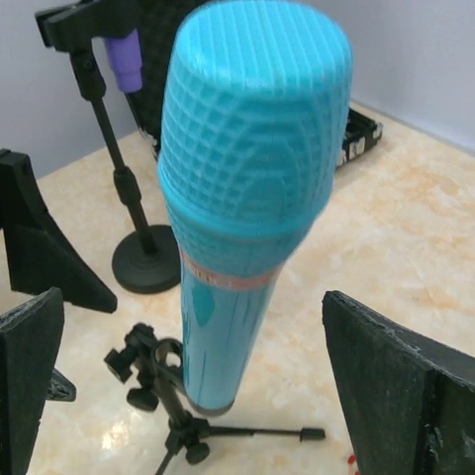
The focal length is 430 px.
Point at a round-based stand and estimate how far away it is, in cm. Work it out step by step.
Position in the image: (146, 272)
Endpoints: (136, 231), (156, 292)
Apparent span = sqrt((156 - 136)**2 + (292 - 231)**2) = 64 px
Actual span ~ 7.9 cm
Depth = focal length * actual span / apparent span = 430 * 7.9 / 64 = 53.1 cm
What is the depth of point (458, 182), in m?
0.583
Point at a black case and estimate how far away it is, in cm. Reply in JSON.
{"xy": [152, 34], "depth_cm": 65.7}
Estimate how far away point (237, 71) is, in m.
0.075
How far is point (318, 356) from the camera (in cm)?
44.2
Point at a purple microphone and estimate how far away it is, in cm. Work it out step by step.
Position in the image: (124, 47)
Endpoints: (121, 38), (135, 91)
Apparent span = sqrt((135 - 121)**2 + (91 - 38)**2) = 55 px
Actual span ~ 4.9 cm
Depth = focal length * actual span / apparent span = 430 * 4.9 / 55 = 38.3 cm
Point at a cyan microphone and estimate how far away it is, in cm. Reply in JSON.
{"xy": [260, 66], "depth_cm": 7.5}
